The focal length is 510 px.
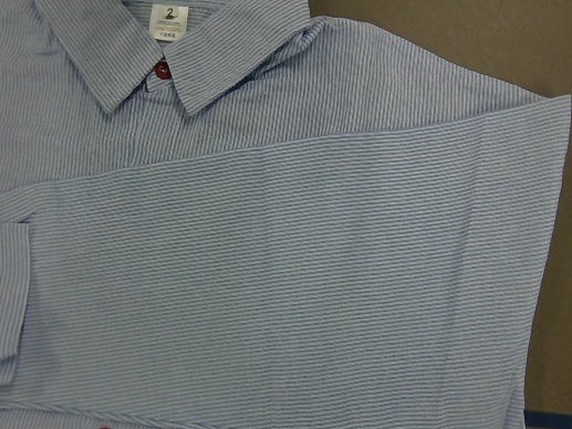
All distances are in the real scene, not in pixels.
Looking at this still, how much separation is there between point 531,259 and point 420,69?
0.463 feet

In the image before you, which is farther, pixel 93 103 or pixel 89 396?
pixel 93 103

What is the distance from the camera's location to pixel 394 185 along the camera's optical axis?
326 mm

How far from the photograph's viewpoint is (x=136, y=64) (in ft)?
1.131

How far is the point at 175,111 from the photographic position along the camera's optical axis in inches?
13.56

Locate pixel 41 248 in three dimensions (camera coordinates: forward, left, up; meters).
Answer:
(0.337, 0.159, -0.022)

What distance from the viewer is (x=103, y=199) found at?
33.9 centimetres

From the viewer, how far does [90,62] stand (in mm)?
346

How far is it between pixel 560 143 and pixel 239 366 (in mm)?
243

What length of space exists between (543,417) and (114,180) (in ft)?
1.017

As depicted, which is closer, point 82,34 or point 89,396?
point 89,396

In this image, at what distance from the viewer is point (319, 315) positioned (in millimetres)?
321

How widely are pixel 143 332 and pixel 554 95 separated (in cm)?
30.7

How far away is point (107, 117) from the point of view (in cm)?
34.6

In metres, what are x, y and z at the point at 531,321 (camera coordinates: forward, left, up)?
(0.306, -0.149, -0.065)

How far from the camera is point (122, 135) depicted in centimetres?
34.4

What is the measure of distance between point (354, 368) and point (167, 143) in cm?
18.9

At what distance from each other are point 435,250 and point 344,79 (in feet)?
0.416

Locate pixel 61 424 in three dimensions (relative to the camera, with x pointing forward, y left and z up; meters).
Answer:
(0.322, 0.139, -0.130)

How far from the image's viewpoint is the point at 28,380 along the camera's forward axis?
1.071ft

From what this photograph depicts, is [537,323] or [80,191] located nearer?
[537,323]
